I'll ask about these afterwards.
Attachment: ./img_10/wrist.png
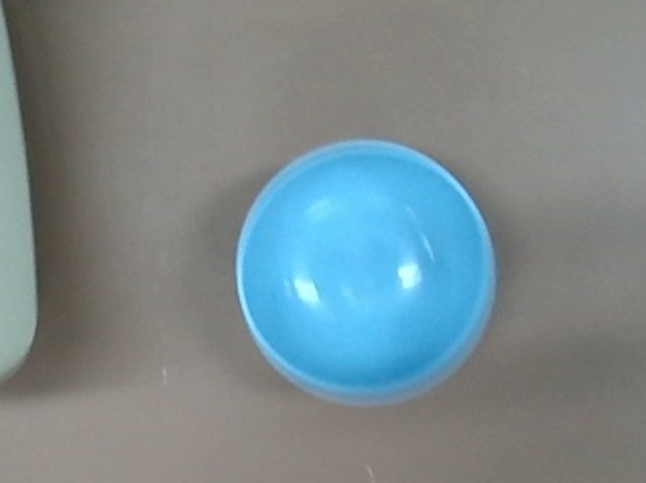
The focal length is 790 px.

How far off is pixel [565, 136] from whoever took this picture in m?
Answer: 0.475 metres
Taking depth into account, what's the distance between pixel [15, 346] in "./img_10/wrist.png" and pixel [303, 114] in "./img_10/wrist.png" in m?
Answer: 0.207 metres
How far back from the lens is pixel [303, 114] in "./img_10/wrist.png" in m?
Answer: 0.468 metres
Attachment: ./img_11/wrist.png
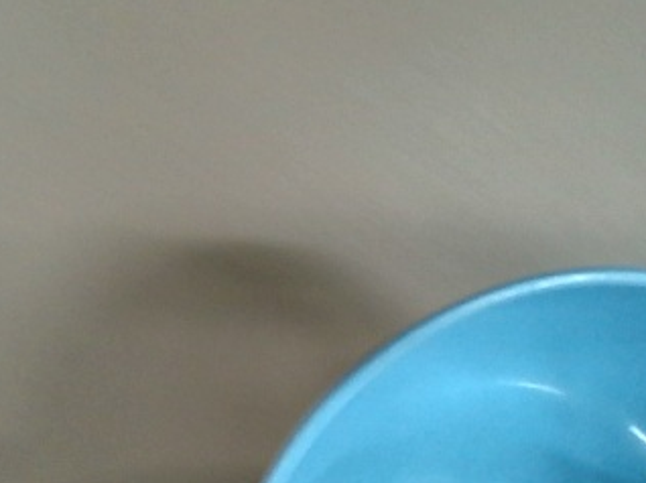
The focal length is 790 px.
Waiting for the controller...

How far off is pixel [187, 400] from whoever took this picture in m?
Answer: 0.215 metres
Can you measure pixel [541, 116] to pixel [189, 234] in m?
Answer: 0.106 metres
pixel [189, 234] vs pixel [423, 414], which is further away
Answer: pixel [189, 234]
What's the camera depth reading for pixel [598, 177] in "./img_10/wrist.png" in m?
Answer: 0.477 metres
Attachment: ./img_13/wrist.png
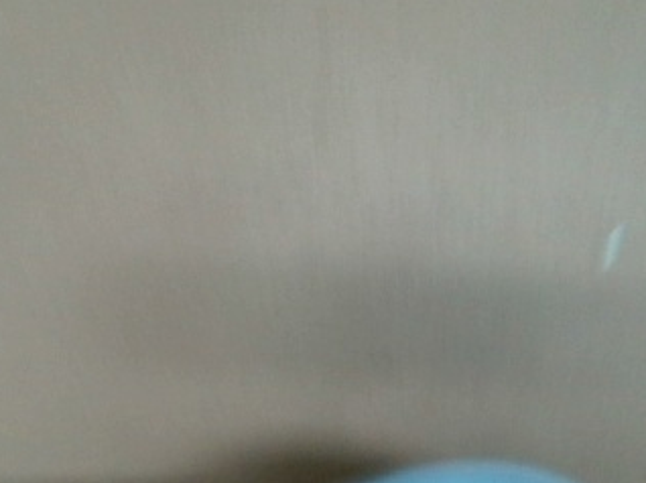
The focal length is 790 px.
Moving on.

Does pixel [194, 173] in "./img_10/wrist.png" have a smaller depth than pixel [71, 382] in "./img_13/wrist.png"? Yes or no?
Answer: no
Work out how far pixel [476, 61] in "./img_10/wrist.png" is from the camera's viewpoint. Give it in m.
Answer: 0.472 metres
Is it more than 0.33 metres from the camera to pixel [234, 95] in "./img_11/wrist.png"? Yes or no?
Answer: no
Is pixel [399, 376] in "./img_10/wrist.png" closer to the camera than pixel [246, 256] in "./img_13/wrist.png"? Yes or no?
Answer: no
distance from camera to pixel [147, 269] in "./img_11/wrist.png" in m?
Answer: 0.209 metres
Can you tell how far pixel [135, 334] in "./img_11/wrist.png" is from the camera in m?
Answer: 0.210 metres
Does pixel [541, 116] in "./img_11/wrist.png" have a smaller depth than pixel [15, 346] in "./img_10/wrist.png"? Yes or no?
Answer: yes
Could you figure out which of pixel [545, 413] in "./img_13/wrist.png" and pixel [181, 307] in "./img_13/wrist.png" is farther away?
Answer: pixel [545, 413] in "./img_13/wrist.png"
